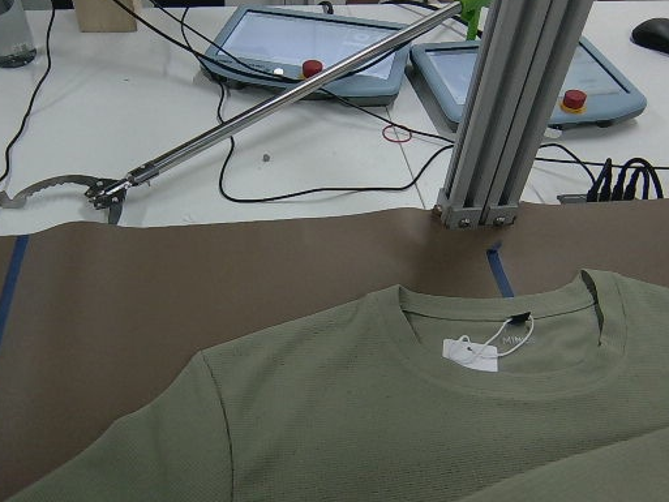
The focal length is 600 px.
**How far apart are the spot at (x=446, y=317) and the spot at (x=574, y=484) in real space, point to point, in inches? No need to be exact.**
My estimate is 6 inches.

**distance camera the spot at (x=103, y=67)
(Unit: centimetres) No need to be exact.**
About 91 centimetres.

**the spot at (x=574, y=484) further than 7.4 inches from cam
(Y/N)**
Y

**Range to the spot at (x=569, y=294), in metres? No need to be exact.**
The depth is 0.50 metres.

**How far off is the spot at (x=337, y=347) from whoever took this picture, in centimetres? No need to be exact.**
Close to 45 centimetres.

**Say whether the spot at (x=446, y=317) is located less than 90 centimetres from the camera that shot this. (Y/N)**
Y

